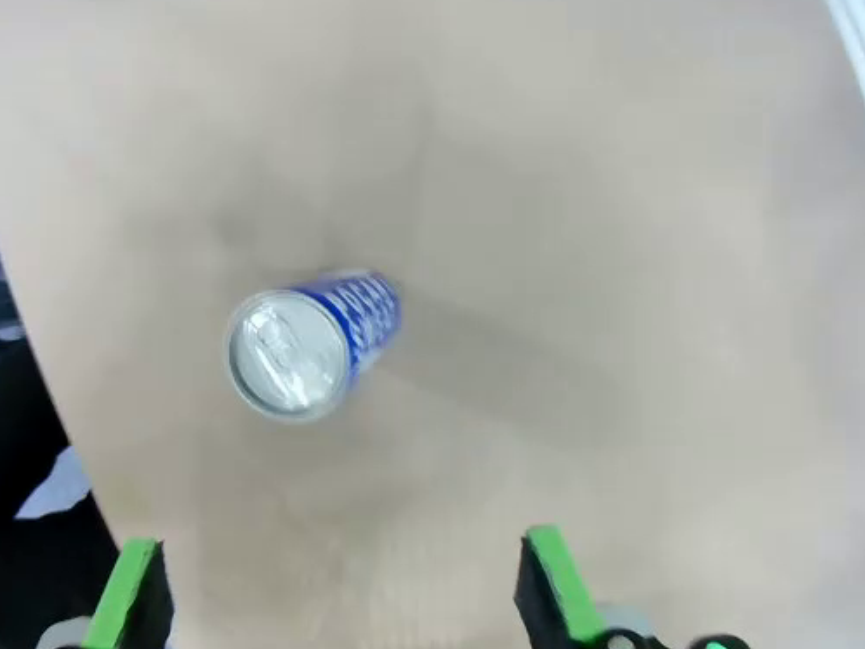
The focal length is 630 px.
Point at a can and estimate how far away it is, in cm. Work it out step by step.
Position in the image: (301, 340)
Opposite edges: (301, 286), (332, 408)
Apparent span = sqrt((332 - 301)^2 + (408 - 286)^2) = 126 px
Physical span ≈ 5.0 cm
Depth = focal length * physical span / apparent span = 630 * 5.0 / 126 = 25.0 cm
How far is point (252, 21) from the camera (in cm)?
34.3
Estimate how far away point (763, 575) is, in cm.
34.3
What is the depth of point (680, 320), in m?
0.325
